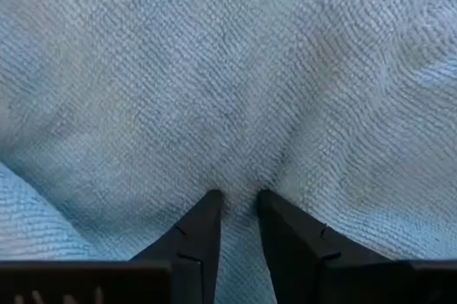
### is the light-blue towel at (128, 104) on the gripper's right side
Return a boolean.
false

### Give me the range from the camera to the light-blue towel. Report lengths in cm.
9.6 cm

